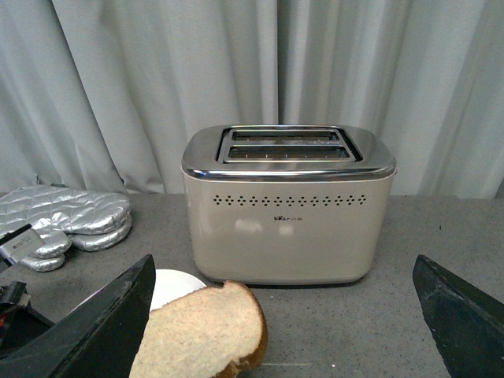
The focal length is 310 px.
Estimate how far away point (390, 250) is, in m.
0.49
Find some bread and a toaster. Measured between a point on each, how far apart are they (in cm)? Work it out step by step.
Bread: pixel (204, 331), depth ≈ 28.7 cm
Toaster: pixel (287, 213), depth ≈ 35.8 cm
Gap in the image plane ≈ 13.4 cm
Depth gap = 35.8 − 28.7 = 7.1 cm
Straight-line distance = √(gap in the image plane² + depth gap²) = √(13.4² + 7.1²) = 15.2 cm
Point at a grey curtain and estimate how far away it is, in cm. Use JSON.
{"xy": [237, 71], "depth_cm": 53.0}
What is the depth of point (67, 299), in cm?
42.5
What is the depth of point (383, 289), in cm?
42.8
